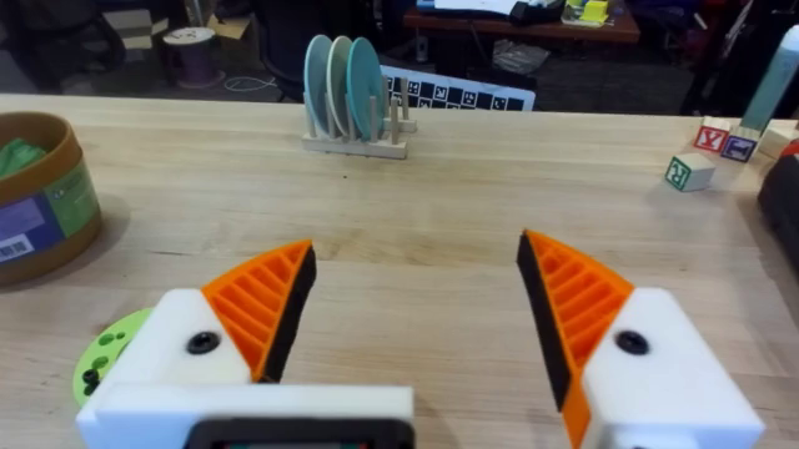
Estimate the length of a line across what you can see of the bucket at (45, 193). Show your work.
Physical span ≈ 14.3 cm
Opposite edges: (51, 115), (51, 271)
Apparent span = 271 - 115 = 156 px
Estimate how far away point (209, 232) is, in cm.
43.7
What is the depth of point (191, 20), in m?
3.06
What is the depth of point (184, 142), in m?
0.57
